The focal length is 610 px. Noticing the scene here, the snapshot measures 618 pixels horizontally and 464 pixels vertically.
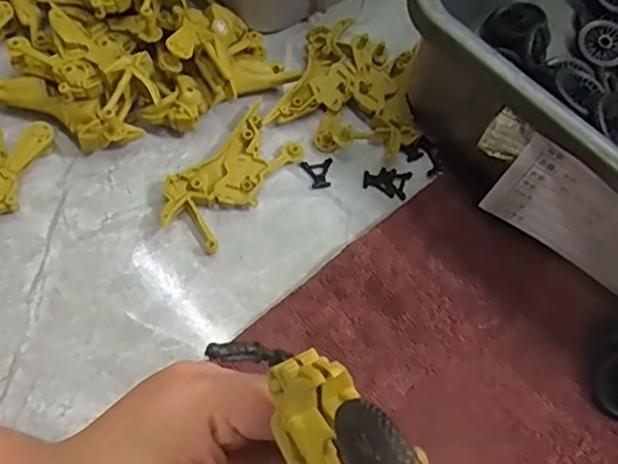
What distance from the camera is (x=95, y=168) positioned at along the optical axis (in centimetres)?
38.8

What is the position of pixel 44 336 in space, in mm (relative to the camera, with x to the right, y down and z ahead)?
(-146, 58, 339)

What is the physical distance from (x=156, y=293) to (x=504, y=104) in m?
0.22

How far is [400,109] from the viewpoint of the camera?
41.1 centimetres

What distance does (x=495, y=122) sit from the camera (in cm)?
32.6

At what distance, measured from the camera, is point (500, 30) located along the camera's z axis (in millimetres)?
442

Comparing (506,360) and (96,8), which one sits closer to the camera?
(506,360)

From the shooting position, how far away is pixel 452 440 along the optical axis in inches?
12.75

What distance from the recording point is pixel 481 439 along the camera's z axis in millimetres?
325

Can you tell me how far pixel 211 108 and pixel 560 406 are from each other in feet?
0.90

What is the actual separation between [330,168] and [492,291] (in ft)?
0.41

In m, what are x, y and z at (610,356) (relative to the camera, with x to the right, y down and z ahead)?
(0.164, 0.068, 0.335)

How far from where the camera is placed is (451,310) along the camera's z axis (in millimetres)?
353

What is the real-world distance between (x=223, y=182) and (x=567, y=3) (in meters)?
0.30

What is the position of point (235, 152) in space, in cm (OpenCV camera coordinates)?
(-4.6, -5.0, 38.5)

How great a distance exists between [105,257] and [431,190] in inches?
7.99

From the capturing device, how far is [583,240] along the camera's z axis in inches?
13.65

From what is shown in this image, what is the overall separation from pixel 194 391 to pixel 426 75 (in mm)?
265

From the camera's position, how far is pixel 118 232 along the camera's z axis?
1.211 feet

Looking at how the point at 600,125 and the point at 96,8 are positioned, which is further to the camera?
the point at 96,8

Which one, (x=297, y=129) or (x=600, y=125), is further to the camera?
(x=297, y=129)
